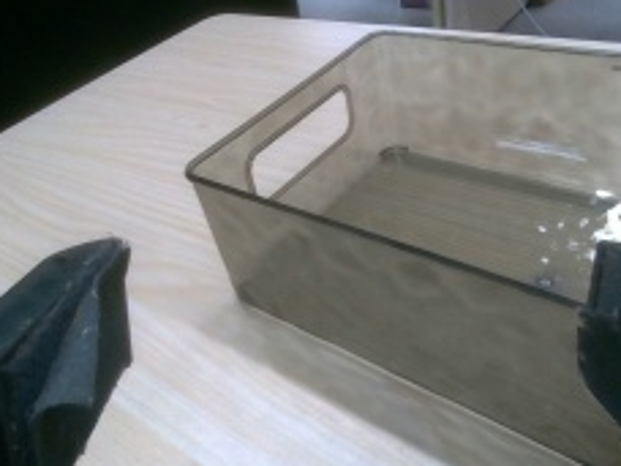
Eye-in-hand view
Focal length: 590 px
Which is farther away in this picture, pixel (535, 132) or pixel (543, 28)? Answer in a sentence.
Pixel (543, 28) is further.
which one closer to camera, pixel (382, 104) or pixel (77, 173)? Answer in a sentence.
The nearer one is pixel (382, 104).
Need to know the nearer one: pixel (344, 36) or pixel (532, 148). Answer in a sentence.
Pixel (532, 148) is closer to the camera.
